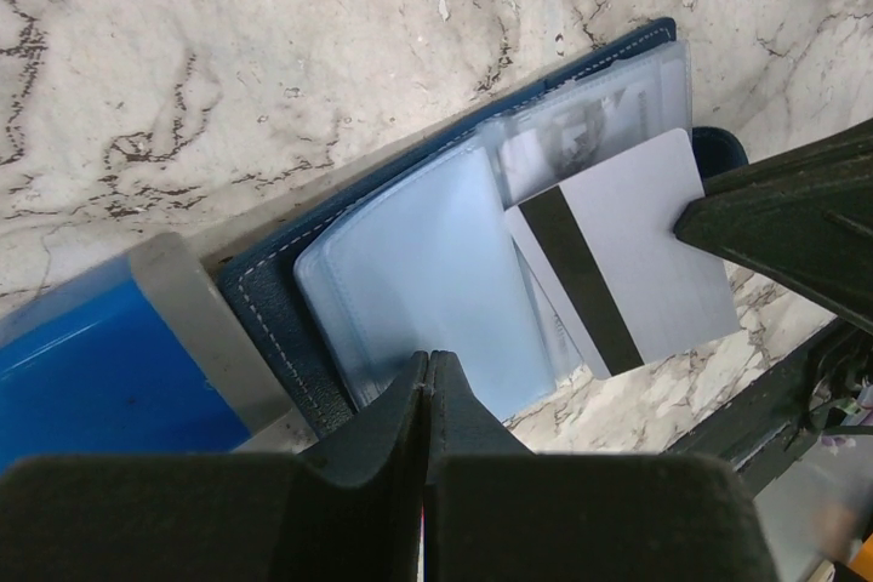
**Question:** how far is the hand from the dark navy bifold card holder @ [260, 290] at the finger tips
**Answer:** 5.2 centimetres.

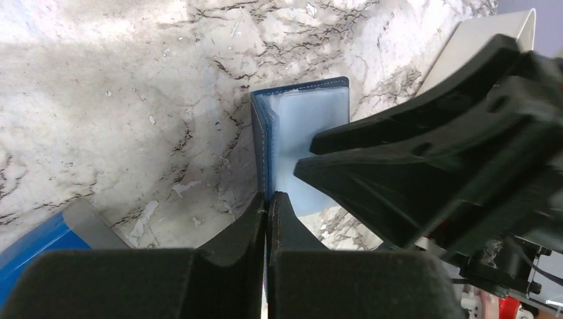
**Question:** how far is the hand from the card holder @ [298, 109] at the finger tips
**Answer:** 7.4 centimetres.

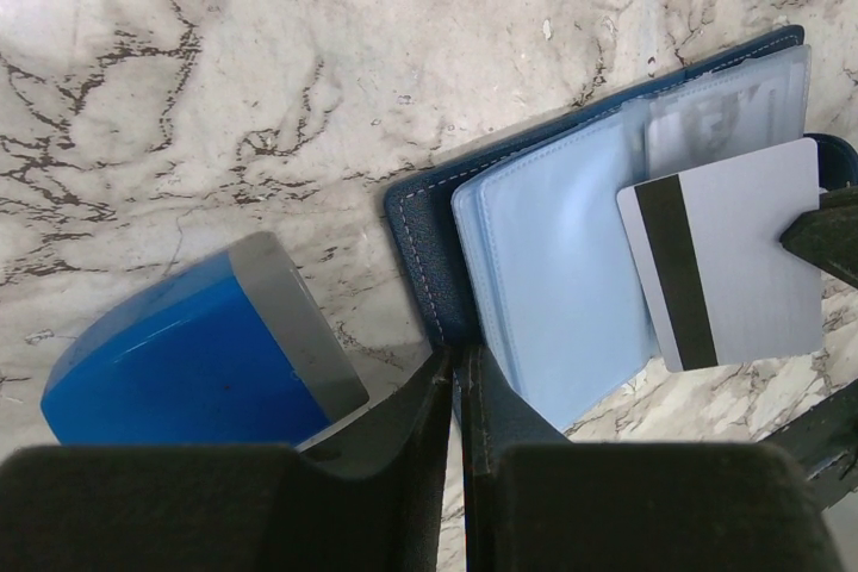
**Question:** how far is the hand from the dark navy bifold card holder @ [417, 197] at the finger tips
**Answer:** 4.8 centimetres.

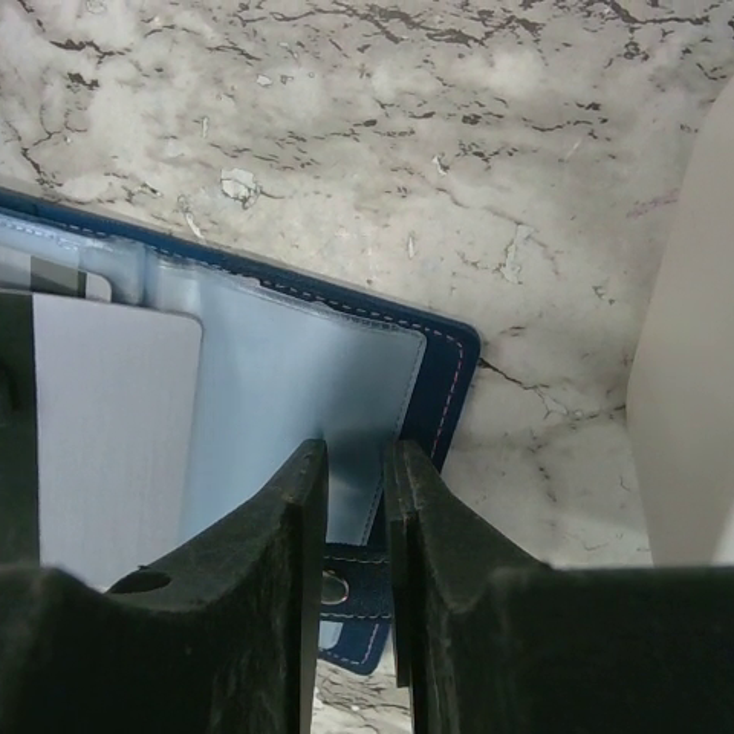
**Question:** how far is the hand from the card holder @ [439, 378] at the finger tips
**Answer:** 2.5 centimetres.

